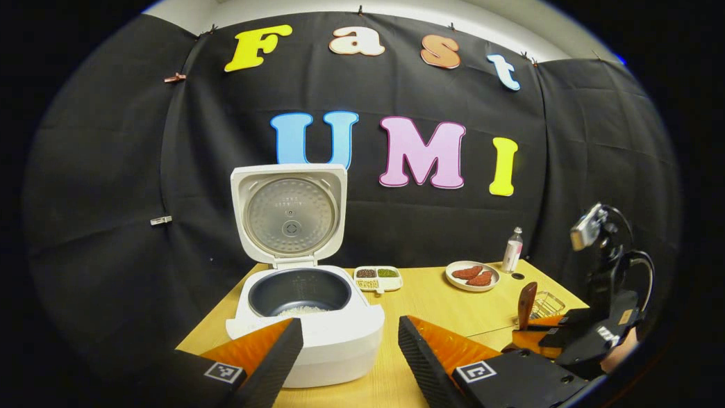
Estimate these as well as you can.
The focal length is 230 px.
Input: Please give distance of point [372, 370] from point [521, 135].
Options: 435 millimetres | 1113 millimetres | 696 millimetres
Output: 1113 millimetres
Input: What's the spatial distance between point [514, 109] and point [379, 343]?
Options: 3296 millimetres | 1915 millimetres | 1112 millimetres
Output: 1112 millimetres
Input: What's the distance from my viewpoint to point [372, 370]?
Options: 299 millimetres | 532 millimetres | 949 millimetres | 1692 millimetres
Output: 299 millimetres
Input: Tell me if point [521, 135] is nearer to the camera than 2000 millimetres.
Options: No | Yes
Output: Yes
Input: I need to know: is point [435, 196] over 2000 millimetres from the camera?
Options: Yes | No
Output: No
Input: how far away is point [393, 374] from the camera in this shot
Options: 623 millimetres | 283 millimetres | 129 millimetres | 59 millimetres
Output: 283 millimetres
